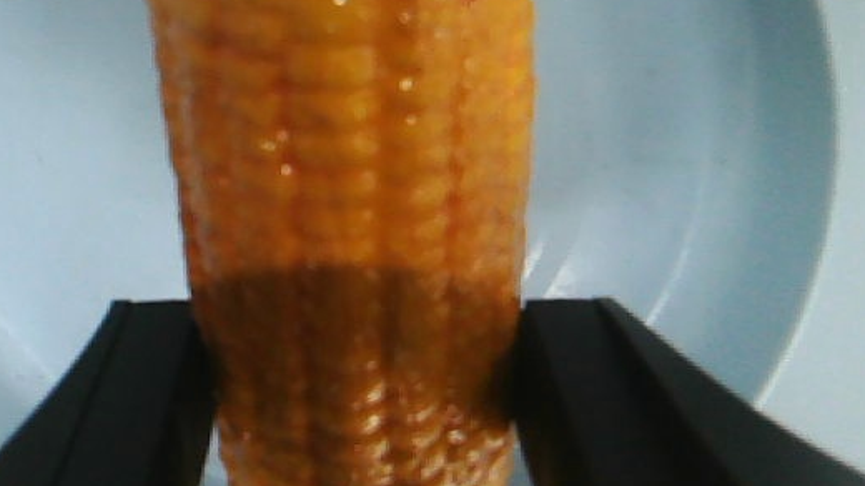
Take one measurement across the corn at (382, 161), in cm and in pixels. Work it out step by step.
Real size ≈ 4.4 cm
Edges: (173, 164), (531, 159)
Size in pixels = √((531 - 173)² + (164 - 159)²) = 358 px
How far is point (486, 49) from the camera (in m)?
0.088
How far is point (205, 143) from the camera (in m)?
0.091
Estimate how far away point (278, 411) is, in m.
0.103
